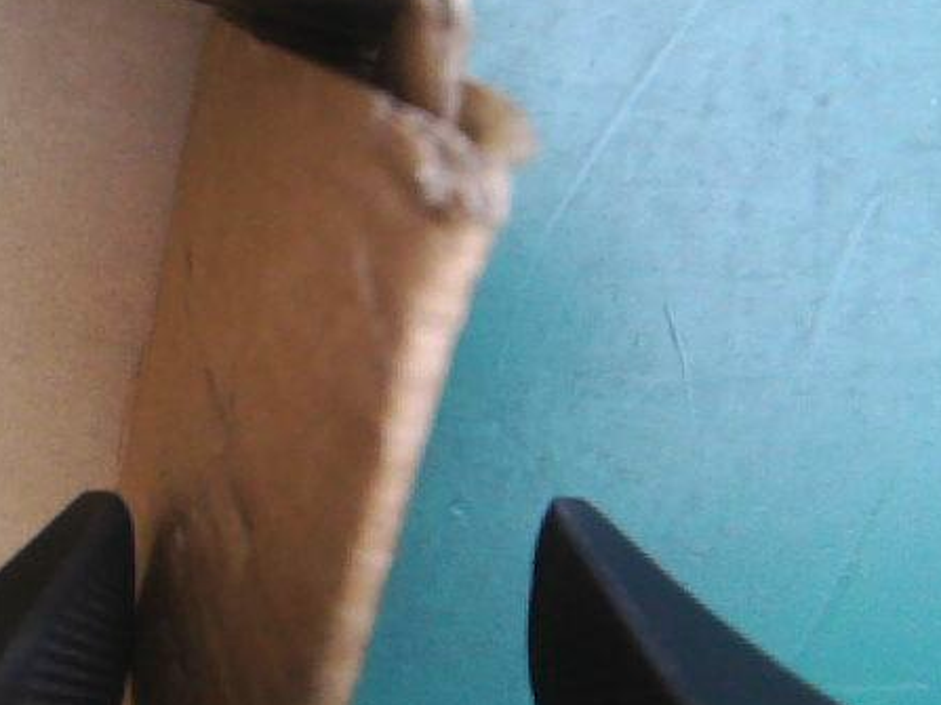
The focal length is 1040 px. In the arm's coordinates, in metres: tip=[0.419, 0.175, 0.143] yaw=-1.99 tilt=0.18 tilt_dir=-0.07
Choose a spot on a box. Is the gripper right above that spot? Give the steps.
Box: pixel (74, 175)
Spot straight below the gripper: (333, 569)
Offset right in the image ≈ -0.042 m
Offset up in the image ≈ 0.041 m
Image right, in the arm's axes = (cos(yaw), sin(yaw)) = (cos(-1.99), sin(-1.99)) = (-0.407, -0.913)
Image up, in the arm's axes = (-sin(yaw), cos(yaw)) = (0.913, -0.407)
Move = offset right × image right + offset up × image up = -0.042 × (-0.407, -0.913) + 0.041 × (0.913, -0.407) = (0.055, 0.022) m
Target = tip + move = (0.419, 0.175) + (0.055, 0.022) = (0.474, 0.197) m
Distance to move = √(0.055² + 0.022²) = 0.059 m
Lined up (within 0.02 m)? 0.059 ≥ 0.02, so no
